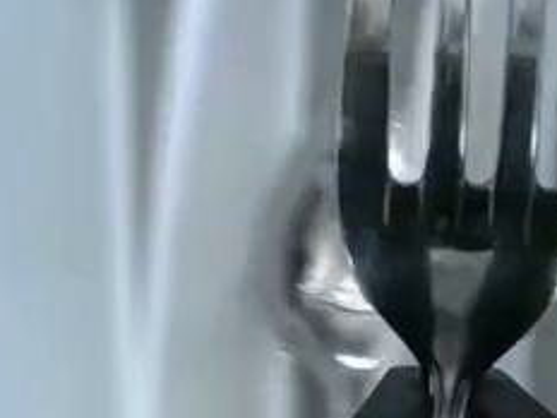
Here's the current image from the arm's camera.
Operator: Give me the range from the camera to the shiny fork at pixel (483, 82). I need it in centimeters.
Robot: 9.4
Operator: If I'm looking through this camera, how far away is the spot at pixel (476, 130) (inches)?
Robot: 3.7
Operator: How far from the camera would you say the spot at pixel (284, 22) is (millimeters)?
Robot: 162
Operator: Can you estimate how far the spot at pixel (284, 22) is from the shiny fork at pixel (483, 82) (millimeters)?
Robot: 75
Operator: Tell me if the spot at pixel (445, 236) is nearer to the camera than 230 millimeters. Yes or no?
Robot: yes
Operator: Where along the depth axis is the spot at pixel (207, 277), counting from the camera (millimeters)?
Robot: 171
